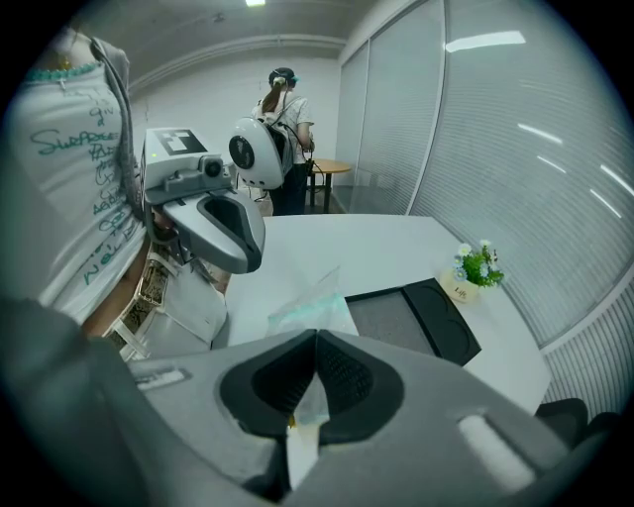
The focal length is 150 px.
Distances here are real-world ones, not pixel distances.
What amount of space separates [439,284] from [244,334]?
46.2cm

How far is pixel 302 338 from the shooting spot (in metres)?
0.093

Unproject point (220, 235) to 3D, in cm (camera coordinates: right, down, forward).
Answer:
(-8.0, -1.7, 10.9)

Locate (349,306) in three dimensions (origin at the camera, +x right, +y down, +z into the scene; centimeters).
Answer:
(5.9, 10.0, 28.2)

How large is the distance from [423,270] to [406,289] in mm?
217

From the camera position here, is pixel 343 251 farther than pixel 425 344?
Yes

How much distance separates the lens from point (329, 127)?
2.152 metres

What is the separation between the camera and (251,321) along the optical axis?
30.7cm

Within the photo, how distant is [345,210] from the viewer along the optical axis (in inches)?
94.28

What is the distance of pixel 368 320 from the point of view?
0.853ft

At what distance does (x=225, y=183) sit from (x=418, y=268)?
0.550 metres

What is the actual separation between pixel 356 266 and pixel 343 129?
2526 mm

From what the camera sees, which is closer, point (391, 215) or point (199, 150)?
point (199, 150)

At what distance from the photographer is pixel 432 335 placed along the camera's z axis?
0.719 ft

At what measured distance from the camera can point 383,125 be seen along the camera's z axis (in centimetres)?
105.8

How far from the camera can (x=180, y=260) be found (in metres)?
0.156

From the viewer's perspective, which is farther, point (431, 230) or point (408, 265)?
point (431, 230)

